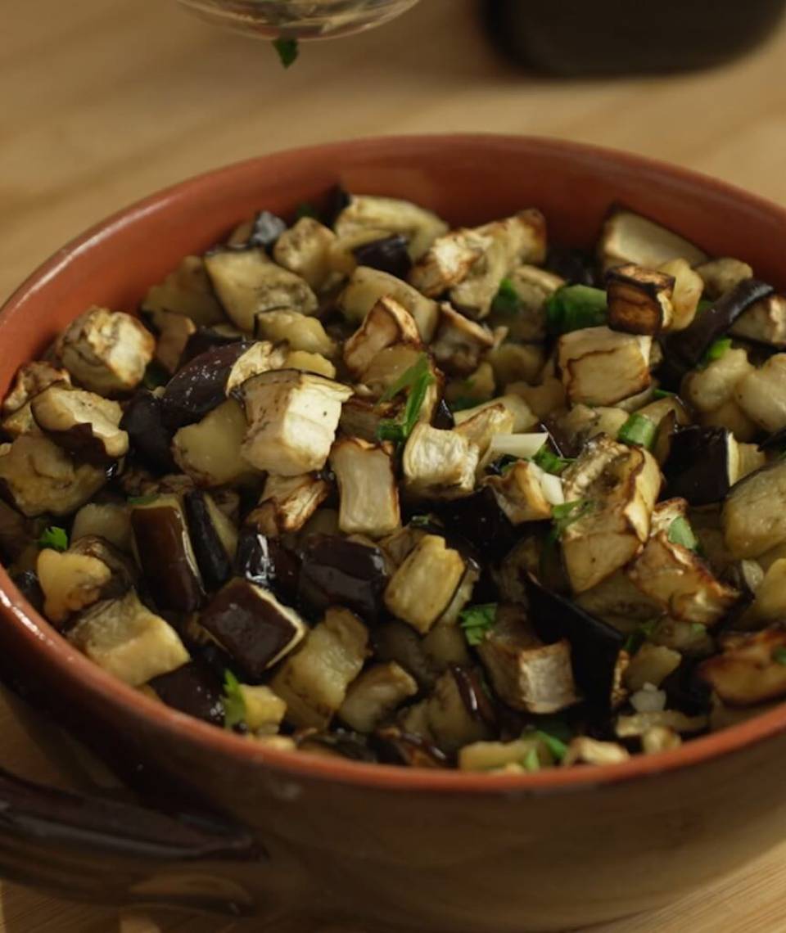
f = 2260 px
Q: What is the true 3D distance from the charred eggplant piece at pixel 581,639 to the roasted eggplant cube at pixel 166,553?
A: 9.8 cm
Q: What is the true 3D distance from point 440,664 to the chopped parsley at pixel 413,401?
A: 6.8 cm
Q: What is the true 3D distance from the diced eggplant at pixel 607,508 to point 774,756?
A: 7.9 cm
